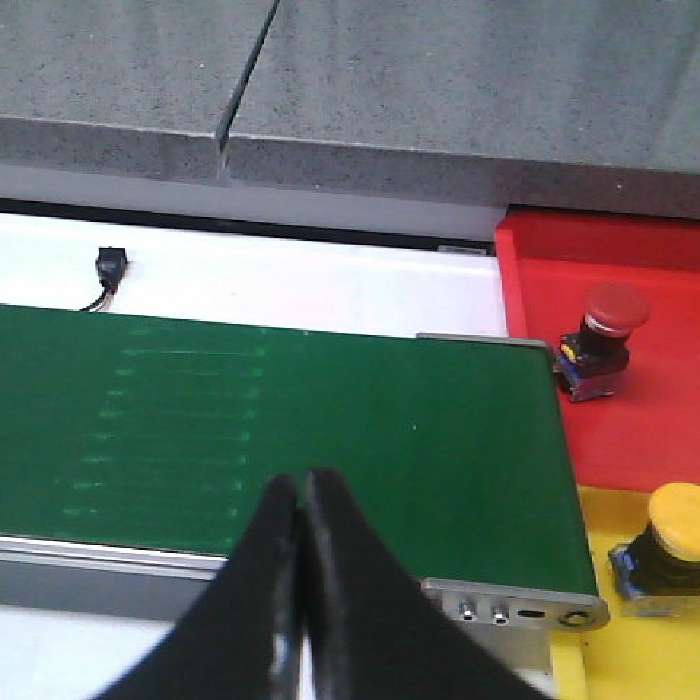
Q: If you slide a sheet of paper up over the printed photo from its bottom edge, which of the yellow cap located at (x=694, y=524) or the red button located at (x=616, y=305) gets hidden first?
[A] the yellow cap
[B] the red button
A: [A]
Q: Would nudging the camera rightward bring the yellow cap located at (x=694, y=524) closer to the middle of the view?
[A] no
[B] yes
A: [B]
